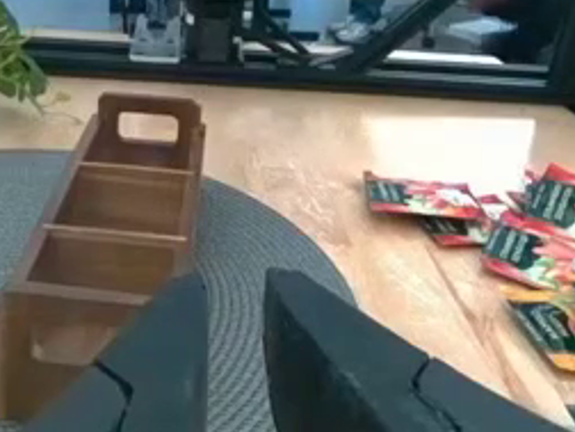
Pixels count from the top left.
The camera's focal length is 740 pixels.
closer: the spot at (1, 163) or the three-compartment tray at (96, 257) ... the three-compartment tray at (96, 257)
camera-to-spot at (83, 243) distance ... 347mm
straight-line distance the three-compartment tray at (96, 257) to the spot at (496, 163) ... 404mm
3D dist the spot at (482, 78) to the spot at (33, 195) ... 500mm
